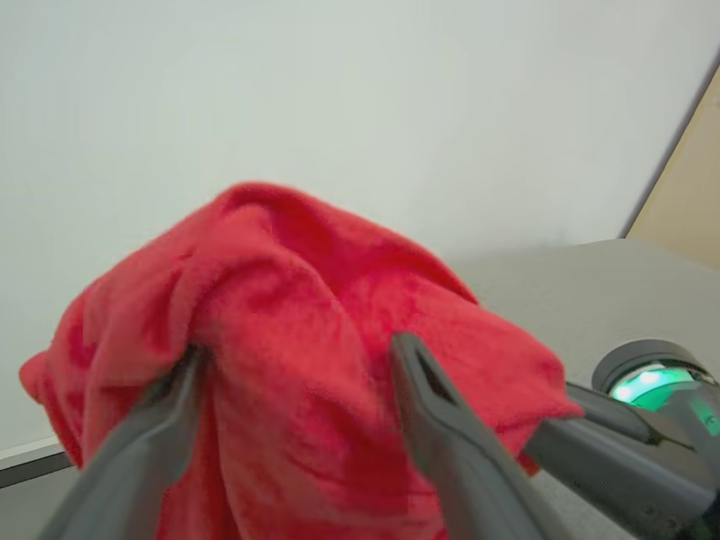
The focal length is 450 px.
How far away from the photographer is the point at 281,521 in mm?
97

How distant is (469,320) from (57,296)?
0.540 meters

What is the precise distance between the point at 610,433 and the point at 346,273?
0.290 ft

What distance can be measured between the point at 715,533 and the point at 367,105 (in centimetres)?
65.6

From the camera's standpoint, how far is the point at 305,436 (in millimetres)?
89

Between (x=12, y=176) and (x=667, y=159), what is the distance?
1.754 m

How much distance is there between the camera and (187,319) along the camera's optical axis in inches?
3.26

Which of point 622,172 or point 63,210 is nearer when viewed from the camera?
point 63,210

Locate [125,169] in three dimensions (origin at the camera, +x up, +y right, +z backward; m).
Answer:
(0.118, -0.271, -0.491)

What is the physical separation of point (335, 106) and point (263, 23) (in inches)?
6.12

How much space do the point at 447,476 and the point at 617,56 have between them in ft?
4.101

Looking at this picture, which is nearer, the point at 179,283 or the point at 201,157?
the point at 179,283

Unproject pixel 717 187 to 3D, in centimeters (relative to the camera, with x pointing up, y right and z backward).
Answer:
(22.1, 96.2, -135.3)

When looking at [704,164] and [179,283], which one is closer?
[179,283]

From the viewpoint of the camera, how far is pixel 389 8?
2.114 ft

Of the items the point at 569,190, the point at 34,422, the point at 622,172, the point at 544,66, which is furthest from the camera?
the point at 622,172

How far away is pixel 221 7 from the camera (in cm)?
49.3

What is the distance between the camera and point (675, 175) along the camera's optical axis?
4.679 feet

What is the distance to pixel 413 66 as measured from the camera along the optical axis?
2.365 ft

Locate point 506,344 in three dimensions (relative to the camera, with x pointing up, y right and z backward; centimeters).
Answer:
(-2.1, 4.0, -12.9)

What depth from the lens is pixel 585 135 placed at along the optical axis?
1.168 metres

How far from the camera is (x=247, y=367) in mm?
85

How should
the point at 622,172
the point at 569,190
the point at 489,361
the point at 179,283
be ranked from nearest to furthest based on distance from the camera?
the point at 179,283 < the point at 489,361 < the point at 569,190 < the point at 622,172
